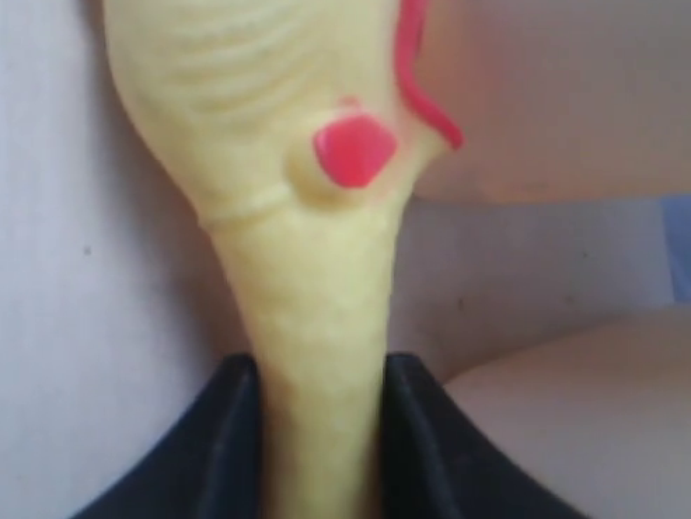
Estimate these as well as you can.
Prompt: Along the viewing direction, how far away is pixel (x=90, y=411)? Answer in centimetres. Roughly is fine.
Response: 11 cm

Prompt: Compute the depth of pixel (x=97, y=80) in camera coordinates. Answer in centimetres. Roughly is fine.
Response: 11 cm

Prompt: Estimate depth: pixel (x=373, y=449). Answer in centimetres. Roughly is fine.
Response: 11 cm

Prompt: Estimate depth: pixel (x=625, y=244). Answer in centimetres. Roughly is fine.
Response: 28 cm

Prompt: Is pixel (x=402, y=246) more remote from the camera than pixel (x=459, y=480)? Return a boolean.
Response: true

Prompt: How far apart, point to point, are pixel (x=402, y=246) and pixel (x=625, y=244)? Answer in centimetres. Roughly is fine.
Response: 15 cm

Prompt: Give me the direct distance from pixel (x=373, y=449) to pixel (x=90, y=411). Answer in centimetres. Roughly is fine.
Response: 4 cm

